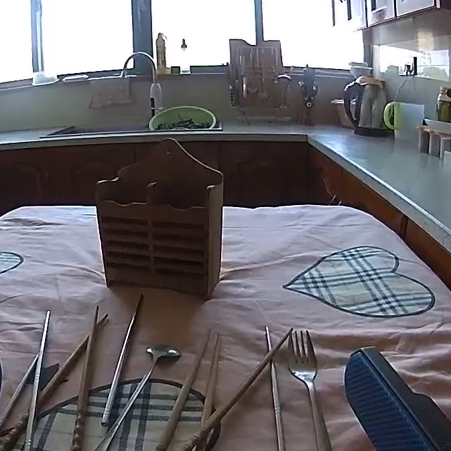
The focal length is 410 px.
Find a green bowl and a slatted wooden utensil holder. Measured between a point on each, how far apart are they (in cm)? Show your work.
Green bowl: pixel (182, 118), depth ≈ 199.6 cm
Slatted wooden utensil holder: pixel (160, 212), depth ≈ 49.5 cm
Offset across the image ≈ 53.0 cm
Depth offset = 199.6 - 49.5 = 150.1 cm
Straight-line distance = sqrt(offset across the image^2 + depth offset^2) = sqrt(53.0^2 + 150.1^2) = 159.2 cm
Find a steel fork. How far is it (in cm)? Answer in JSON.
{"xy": [301, 350], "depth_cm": 39.3}
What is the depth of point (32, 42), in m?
2.212
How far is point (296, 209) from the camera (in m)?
0.781
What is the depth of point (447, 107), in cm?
125.8
